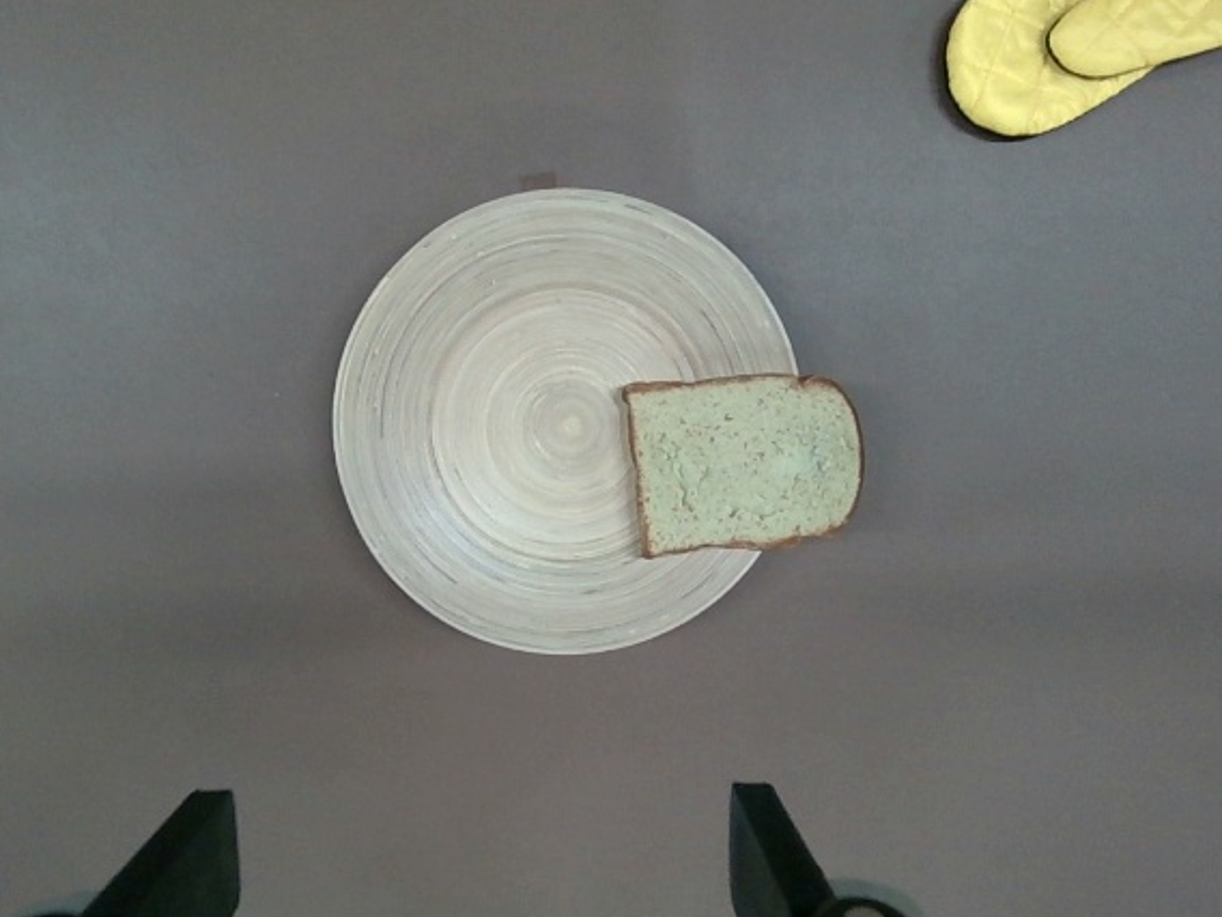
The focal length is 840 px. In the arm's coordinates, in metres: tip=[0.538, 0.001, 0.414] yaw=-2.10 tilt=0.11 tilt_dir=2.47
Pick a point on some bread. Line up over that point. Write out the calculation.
Bread: at (745, 461)
Going straight down, the gripper lands at: (534, 461)
Gap right in the picture ≈ 0.134 m
Gap up in the picture ≈ 0.004 m
Picture right, in the arm's axes = (cos(yaw), sin(yaw)) = (cos(-2.10), sin(-2.10)) = (-0.505, -0.863)
Picture up, in the arm's axes = (-sin(yaw), cos(yaw)) = (0.863, -0.505)
Move = gap right × picture right + gap up × picture up = 0.134 × (-0.505, -0.863) + 0.004 × (0.863, -0.505) = (-0.064, -0.118) m
Target = tip + move = (0.538, 0.001) + (-0.064, -0.118) = (0.474, -0.117) m
Distance to move = √((-0.064)² + (-0.118)²) = 0.134 m
Lined up before moving (within 0.02 m)? 0.134 ≥ 0.02, so no
